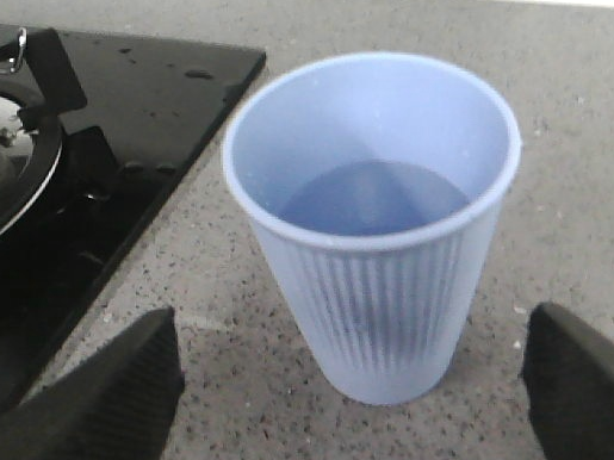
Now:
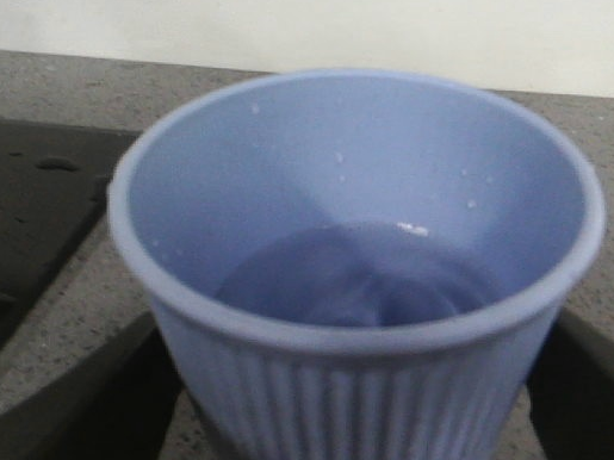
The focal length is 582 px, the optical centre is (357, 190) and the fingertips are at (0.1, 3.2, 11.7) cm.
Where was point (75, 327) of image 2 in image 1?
[213, 187]
